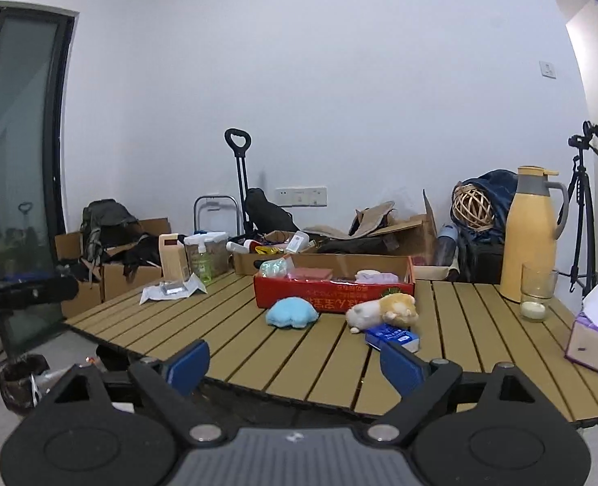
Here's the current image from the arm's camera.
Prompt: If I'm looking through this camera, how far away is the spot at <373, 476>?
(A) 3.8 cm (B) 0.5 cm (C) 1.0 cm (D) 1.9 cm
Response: (A) 3.8 cm

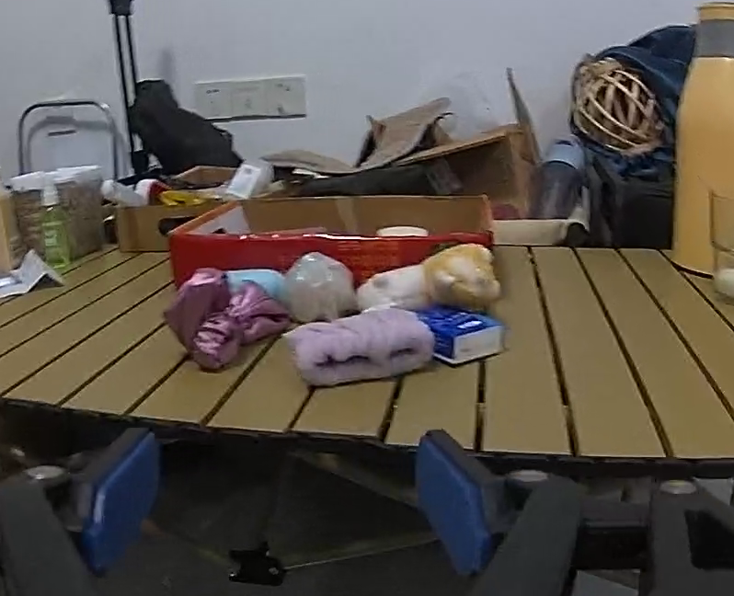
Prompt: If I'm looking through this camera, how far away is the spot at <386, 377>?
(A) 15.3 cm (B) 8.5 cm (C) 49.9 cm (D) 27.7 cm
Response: (C) 49.9 cm

